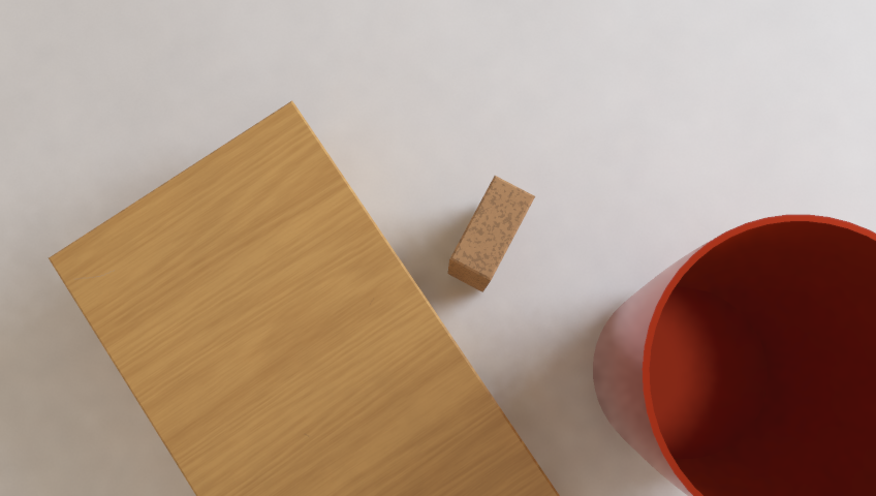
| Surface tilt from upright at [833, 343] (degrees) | 4 |
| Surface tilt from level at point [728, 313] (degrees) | 0 |
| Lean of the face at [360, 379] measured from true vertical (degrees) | 90 |
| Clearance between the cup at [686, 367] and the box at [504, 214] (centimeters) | 4.7 |
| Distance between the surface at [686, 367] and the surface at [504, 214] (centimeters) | 11.1 |
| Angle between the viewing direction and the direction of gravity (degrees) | 8 |
